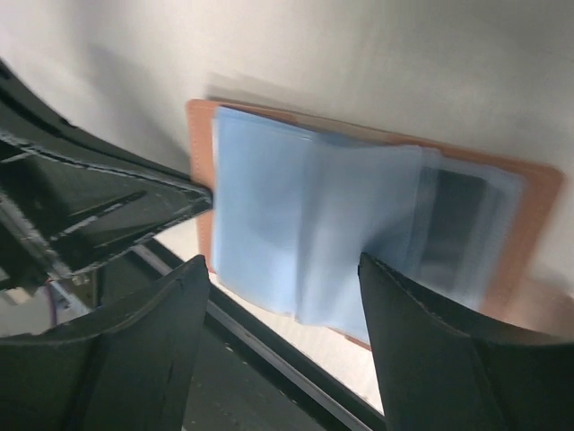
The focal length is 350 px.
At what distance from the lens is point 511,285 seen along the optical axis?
12.8 cm

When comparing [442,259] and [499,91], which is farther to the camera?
[442,259]

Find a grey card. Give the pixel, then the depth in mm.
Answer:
(453,220), 132 mm

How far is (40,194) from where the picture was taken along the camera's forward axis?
0.159m

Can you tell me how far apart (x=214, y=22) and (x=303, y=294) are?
0.137 metres

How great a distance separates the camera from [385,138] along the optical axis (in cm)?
13.8

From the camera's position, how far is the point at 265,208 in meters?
0.169

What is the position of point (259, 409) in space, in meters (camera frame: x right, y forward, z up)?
(-0.019, 0.234, -0.127)

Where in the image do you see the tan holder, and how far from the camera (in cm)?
[538, 192], 11.5 cm

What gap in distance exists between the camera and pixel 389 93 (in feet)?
0.433

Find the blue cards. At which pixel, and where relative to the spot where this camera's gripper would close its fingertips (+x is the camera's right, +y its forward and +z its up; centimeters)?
(296, 225), offset (0.5, 1.2, 1.5)

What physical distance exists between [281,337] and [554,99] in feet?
0.572

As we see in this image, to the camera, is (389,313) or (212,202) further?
(212,202)

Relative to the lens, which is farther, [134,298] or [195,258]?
[195,258]

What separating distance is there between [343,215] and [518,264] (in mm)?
66

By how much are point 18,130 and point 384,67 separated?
0.486ft

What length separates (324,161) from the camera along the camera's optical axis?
0.470ft

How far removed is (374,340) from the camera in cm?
12.5

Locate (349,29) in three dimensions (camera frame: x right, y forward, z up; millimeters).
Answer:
(23, 133, 73)

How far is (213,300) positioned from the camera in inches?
9.47
